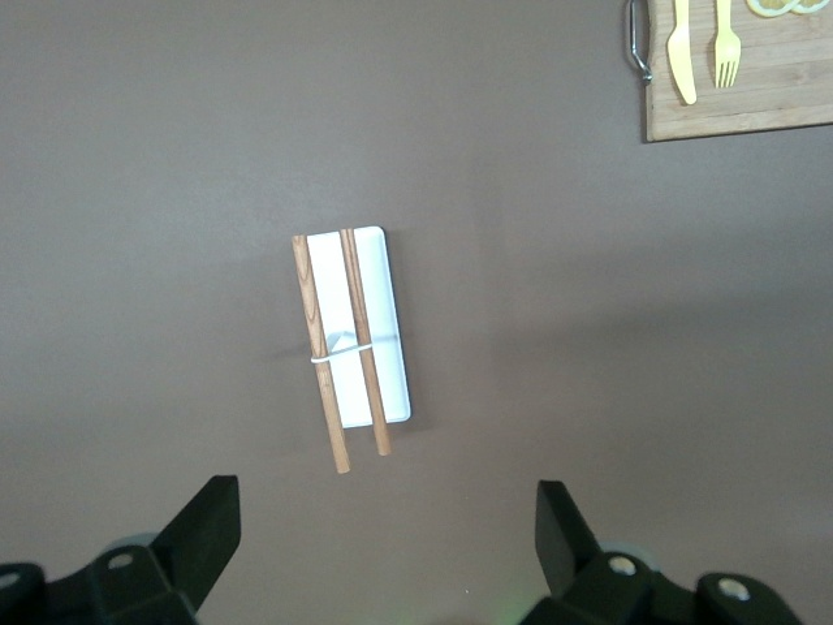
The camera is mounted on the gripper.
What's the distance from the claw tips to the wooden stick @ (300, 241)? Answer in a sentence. The straight-line distance between the gripper tips and the wooden stick @ (300, 241) is 352 millimeters.
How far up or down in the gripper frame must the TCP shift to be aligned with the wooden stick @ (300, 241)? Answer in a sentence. In the end effector's frame, the vertical correction needed to align with the wooden stick @ (300, 241) is 106 millimeters up.
